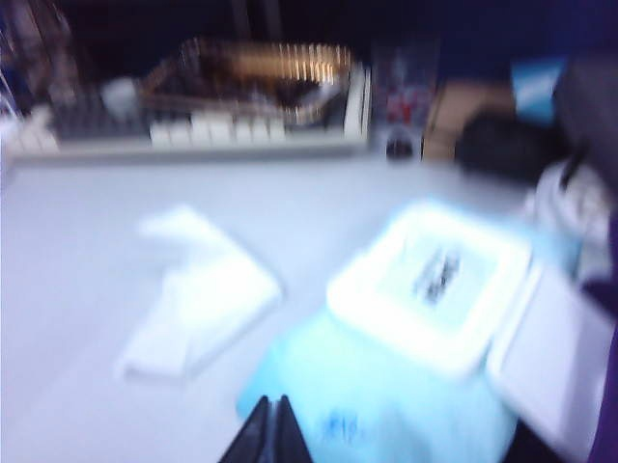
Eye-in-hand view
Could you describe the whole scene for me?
A blurry view shows a pale tabletop with a crumpled white item on the left and a white squarish container resting on something light blue on the right. Behind them is a row of clutter, including a golden-brown tray-like object and some dark items. The dark tips of a gripper poke in at the bottom edge.

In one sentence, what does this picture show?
It is a blurry picture of a light-coloured table with a few white and pale blue items on it and assorted clutter along the back.

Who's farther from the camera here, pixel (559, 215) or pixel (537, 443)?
pixel (559, 215)

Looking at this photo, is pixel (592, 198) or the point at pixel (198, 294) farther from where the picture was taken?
point at pixel (198, 294)

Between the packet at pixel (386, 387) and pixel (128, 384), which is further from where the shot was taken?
pixel (128, 384)

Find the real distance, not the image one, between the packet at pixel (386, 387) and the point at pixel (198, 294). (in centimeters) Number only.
18

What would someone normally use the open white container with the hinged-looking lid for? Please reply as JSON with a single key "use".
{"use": "holding or storing small items"}

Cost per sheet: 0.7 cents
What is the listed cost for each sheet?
0.7 cents

